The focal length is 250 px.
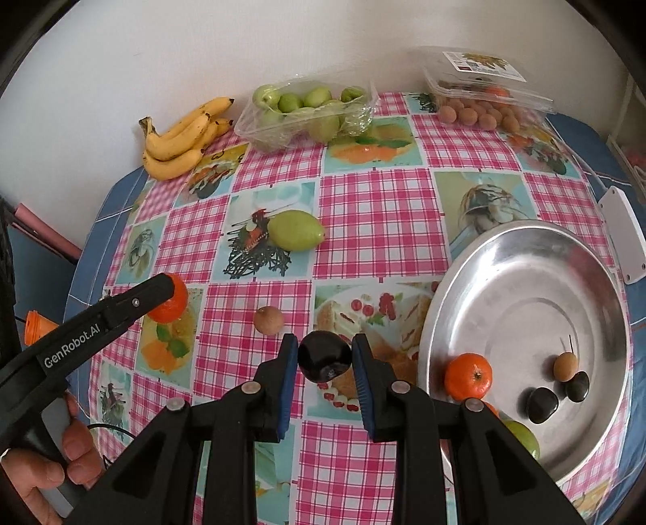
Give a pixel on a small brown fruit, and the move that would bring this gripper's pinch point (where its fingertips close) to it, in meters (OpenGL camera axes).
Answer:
[268,320], offset (-0.046, 0.001, -0.072)

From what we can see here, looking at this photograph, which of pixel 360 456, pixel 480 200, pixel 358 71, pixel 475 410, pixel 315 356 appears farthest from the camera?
pixel 358 71

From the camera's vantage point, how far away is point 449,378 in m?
0.149

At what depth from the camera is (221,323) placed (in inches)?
9.37

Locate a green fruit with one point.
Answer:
(523, 435)

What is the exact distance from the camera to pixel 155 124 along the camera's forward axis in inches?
14.61

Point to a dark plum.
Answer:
(324, 355)

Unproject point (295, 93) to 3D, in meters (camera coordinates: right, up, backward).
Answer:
(-0.041, 0.290, -0.310)

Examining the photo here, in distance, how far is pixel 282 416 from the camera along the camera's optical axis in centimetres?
7.0

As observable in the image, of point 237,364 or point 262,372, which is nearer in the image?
point 262,372

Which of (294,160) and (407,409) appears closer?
(407,409)

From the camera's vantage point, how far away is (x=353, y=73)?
296mm

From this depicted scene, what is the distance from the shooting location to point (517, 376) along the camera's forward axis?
0.479ft

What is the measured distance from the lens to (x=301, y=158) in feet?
0.951

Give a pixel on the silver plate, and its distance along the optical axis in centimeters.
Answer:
(525, 282), 16.9 centimeters

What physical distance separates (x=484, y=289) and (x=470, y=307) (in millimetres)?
21

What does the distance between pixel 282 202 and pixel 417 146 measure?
0.578 feet

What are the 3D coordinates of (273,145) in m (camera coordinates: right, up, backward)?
(-0.063, 0.173, -0.288)

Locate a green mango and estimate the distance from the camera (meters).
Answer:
(295,236), 0.217 meters

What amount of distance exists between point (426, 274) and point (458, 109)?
0.824ft

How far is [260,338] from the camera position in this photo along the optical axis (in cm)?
22.1

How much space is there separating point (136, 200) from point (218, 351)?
423mm
